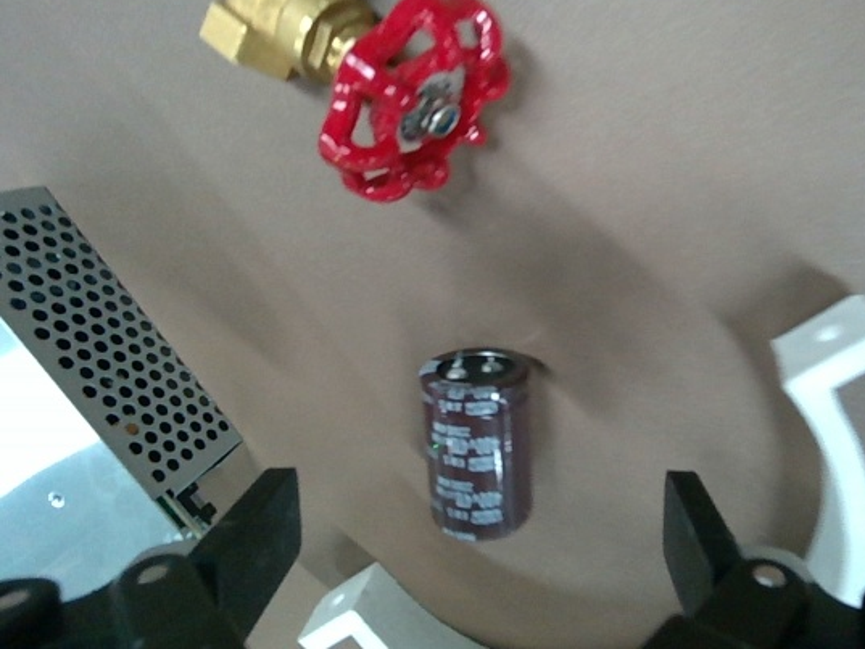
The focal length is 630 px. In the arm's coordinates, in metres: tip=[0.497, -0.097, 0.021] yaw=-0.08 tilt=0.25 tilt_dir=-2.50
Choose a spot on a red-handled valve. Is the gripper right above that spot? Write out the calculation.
Red-handled valve: at (409, 95)
Going straight down, the gripper lands at: (483, 499)
Offset right in the image ~ -0.006 m
Offset up in the image ~ 0.104 m
Image right, in the arm's axes = (cos(yaw), sin(yaw)) = (cos(-0.08), sin(-0.08)) = (0.997, -0.080)
Image up, in the arm's axes = (-sin(yaw), cos(yaw)) = (0.080, 0.997)
Move = offset right * image right + offset up * image up = -0.006 * (0.997, -0.080) + 0.104 * (0.080, 0.997) = (0.002, 0.104) m
Target = tip + move = (0.497, -0.097) + (0.002, 0.104) = (0.499, 0.007) m
Distance to move = sqrt(0.002**2 + 0.104**2) = 0.104 m
Lined up (within 0.02 m)? 0.104 >= 0.02, so no
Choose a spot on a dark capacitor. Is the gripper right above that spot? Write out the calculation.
Dark capacitor: at (477, 440)
Going straight down, the gripper lands at: (483, 499)
Offset right in the image ~ 0.000 m
Offset up in the image ~ 0.017 m
Image right, in the arm's axes = (cos(yaw), sin(yaw)) = (cos(-0.08), sin(-0.08)) = (0.997, -0.080)
Image up, in the arm's axes = (-sin(yaw), cos(yaw)) = (0.080, 0.997)
Move = offset right * image right + offset up * image up = 0.000 * (0.997, -0.080) + 0.017 * (0.080, 0.997) = (0.001, 0.017) m
Target = tip + move = (0.497, -0.097) + (0.001, 0.017) = (0.498, -0.080) m
Distance to move = sqrt(0.001**2 + 0.017**2) = 0.017 m
Lined up (within 0.02 m)? 0.017 < 0.02, so yes
